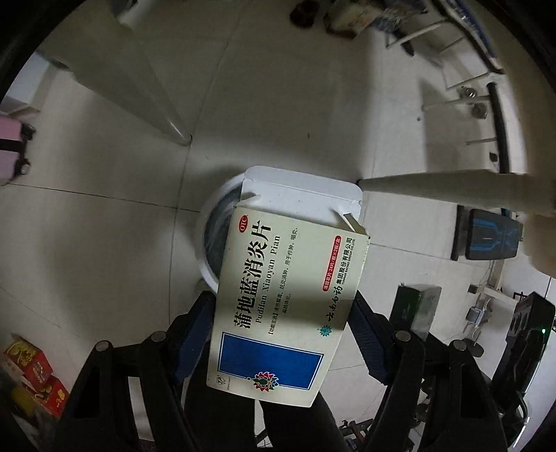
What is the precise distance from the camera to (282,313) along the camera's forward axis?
10.4cm

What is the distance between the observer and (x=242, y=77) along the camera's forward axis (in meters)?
0.519

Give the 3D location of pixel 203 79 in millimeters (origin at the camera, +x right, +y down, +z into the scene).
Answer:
(-233, -478, 493)

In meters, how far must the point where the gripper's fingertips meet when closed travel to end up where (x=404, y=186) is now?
0.476

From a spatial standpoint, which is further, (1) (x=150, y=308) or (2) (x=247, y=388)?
(1) (x=150, y=308)

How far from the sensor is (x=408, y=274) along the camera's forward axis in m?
0.824

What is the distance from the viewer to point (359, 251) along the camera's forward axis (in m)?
0.099

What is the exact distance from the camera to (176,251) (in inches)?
22.86

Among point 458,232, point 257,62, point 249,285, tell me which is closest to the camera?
point 249,285

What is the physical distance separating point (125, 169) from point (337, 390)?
52.88 inches

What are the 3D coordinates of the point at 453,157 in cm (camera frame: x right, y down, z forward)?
(91.7, -41.2, 78.7)

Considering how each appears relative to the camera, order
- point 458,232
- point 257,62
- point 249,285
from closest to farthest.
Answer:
point 249,285, point 257,62, point 458,232

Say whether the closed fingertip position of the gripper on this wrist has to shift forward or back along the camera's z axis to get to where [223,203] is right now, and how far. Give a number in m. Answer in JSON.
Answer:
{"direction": "forward", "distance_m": 0.237}

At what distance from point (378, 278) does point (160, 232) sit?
79.4 cm

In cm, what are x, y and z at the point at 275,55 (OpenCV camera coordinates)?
(-1.5, -59.7, 52.0)

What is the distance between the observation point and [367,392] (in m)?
0.986

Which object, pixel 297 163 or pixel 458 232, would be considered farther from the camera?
pixel 458 232

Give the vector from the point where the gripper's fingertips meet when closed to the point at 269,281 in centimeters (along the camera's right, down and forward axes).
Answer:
(-0.5, -1.2, -2.8)

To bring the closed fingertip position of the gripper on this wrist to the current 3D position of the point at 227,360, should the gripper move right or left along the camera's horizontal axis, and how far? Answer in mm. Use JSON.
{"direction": "left", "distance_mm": 31}

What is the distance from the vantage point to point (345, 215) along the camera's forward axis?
0.366 ft

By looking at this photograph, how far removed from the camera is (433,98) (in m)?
0.684

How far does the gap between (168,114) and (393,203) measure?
0.765m

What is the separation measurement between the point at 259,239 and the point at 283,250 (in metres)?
0.012

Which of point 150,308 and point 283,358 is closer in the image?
point 283,358

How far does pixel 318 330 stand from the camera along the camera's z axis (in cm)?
10.5

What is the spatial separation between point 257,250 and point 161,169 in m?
0.571

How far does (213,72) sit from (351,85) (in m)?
0.475
